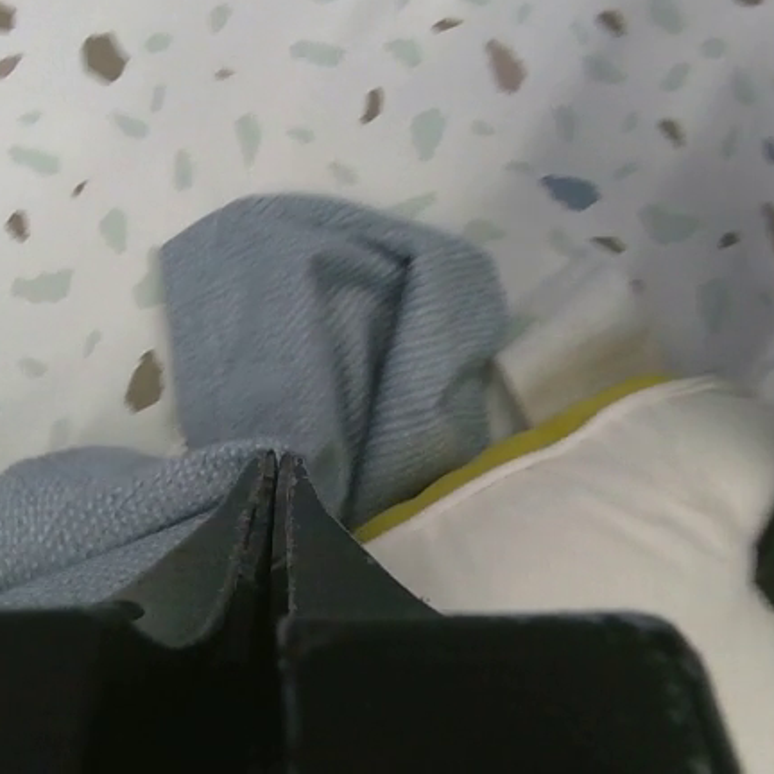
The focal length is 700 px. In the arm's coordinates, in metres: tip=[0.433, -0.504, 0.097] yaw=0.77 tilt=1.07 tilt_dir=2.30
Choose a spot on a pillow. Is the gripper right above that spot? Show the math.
Pillow: pixel (597, 524)
Going straight down, the gripper lands at: (275, 480)
Offset right in the picture ≈ 0.075 m
Offset up in the picture ≈ -0.013 m
Picture right, in the arm's axes = (cos(yaw), sin(yaw)) = (cos(0.77), sin(0.77)) = (0.718, 0.696)
Picture up, in the arm's axes = (-sin(yaw), cos(yaw)) = (-0.696, 0.718)
Move = offset right × picture right + offset up × picture up = 0.075 × (0.718, 0.696) + (-0.013) × (-0.696, 0.718) = (0.063, 0.043) m
Target = tip + move = (0.433, -0.504) + (0.063, 0.043) = (0.496, -0.461) m
Length of the move = √(0.063² + 0.043²) = 0.076 m
Lined up (within 0.02 m)? 0.076 ≥ 0.02, so no
